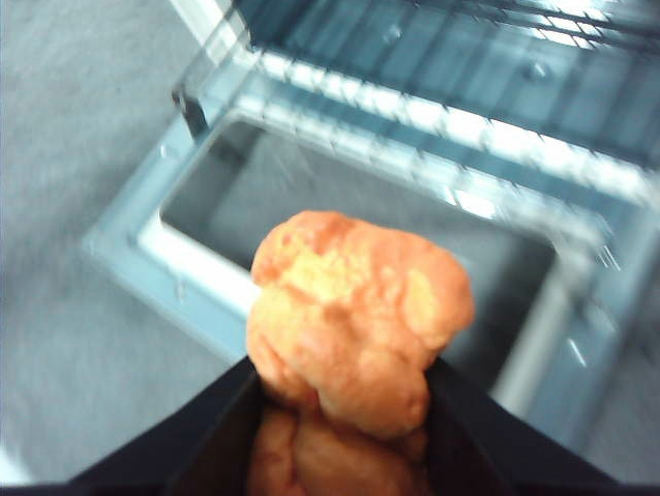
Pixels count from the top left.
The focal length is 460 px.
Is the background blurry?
Yes, it's blurred.
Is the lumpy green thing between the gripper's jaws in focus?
The lumpy thing between the jaws is orange, not green, and it looks a little soft in focus.
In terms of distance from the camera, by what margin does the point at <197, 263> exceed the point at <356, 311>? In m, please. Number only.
0.223
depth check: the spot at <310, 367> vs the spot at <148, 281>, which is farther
spot at <148, 281>
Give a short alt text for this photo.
Gripper holding a lumpy item over a metal frame
